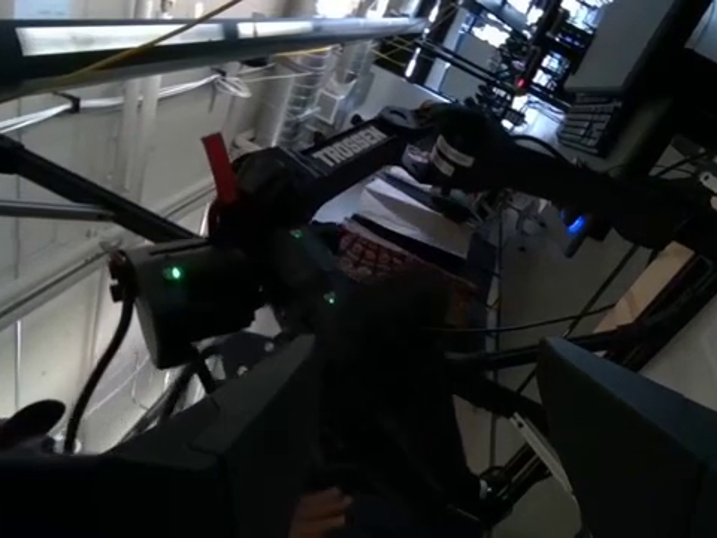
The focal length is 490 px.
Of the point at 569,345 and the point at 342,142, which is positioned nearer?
the point at 569,345

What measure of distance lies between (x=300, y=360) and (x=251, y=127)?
16.602ft

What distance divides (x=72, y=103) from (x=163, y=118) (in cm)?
85.0

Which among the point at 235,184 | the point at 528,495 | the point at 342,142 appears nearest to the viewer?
the point at 235,184

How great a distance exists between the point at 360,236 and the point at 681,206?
3695 millimetres

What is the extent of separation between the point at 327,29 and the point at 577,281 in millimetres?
2424

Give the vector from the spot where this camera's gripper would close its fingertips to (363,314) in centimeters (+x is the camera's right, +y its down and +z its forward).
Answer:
(-1.4, 0.3, 12.9)

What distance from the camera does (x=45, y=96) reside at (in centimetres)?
257.0

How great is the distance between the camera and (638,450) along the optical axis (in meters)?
0.07

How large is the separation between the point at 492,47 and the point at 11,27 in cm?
417.3

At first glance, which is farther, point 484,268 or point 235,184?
point 484,268

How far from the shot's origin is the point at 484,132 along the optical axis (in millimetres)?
498

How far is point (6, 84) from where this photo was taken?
52.76 inches

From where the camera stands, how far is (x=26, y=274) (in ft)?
9.00

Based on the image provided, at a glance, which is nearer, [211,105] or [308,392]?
[308,392]

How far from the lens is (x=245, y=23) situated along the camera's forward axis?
247.3 centimetres

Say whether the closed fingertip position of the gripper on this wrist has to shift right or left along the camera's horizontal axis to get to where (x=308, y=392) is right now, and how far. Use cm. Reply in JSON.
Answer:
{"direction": "left", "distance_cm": 2.7}

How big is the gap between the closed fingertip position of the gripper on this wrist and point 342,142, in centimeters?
35.3

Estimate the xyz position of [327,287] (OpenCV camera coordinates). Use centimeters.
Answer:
(-1.8, 1.1, 30.1)

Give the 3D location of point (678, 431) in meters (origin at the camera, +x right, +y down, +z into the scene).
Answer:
(0.043, 0.022, 0.062)

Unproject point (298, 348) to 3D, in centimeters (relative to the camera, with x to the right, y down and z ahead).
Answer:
(-1.2, 1.5, 9.5)

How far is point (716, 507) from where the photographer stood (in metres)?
0.05

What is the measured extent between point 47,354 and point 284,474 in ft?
13.28

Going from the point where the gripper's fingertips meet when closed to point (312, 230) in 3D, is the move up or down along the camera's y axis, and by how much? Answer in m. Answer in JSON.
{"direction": "up", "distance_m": 0.046}

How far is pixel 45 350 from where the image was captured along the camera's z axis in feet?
11.29

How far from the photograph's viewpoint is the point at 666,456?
62 millimetres

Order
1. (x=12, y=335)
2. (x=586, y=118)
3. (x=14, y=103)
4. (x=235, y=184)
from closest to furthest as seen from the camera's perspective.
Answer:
(x=235, y=184), (x=586, y=118), (x=14, y=103), (x=12, y=335)
